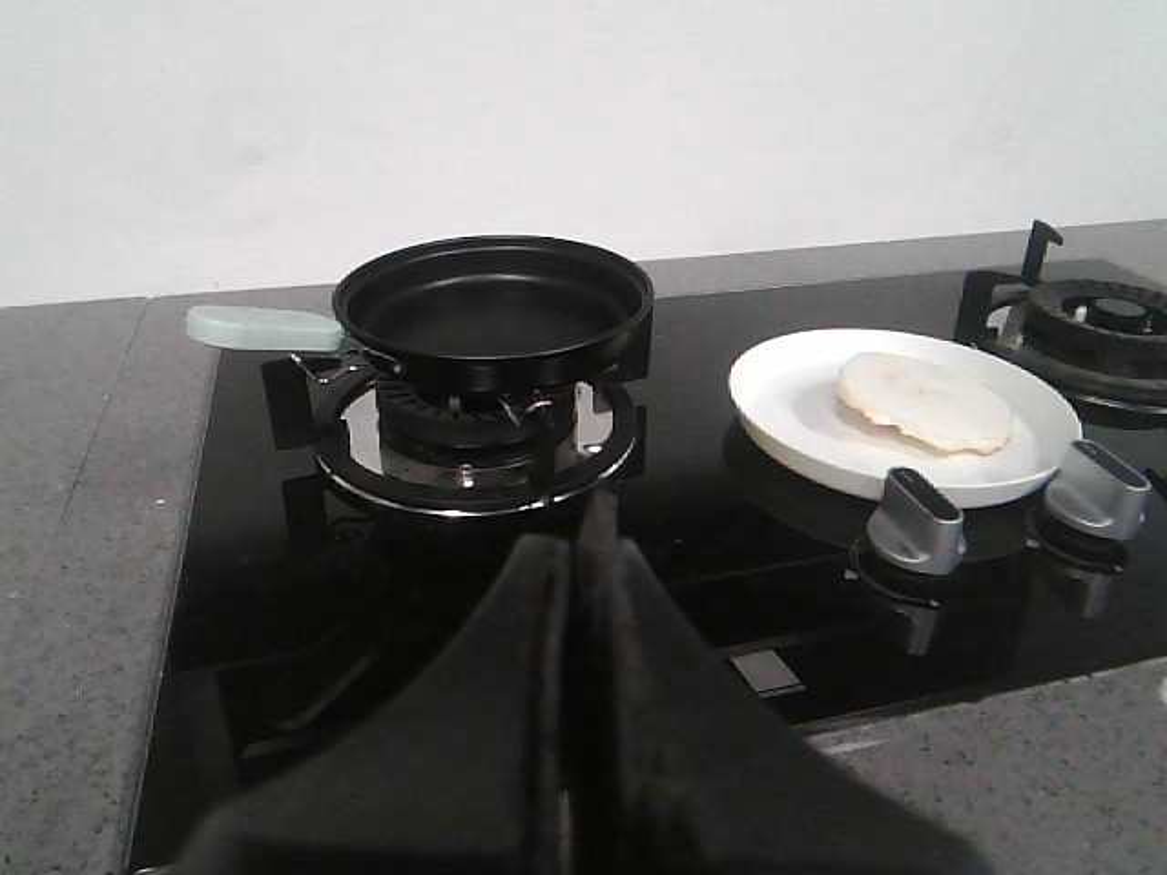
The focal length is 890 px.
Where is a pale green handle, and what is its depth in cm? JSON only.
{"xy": [256, 327], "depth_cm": 37.8}
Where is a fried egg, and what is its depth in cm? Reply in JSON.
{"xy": [921, 403], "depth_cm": 50.2}
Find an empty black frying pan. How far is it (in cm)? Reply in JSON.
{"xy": [495, 312], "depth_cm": 50.7}
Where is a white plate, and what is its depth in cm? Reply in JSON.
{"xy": [786, 392], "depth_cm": 54.3}
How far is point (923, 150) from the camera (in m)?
0.823
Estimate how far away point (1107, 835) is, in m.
0.288
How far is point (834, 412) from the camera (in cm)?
52.7
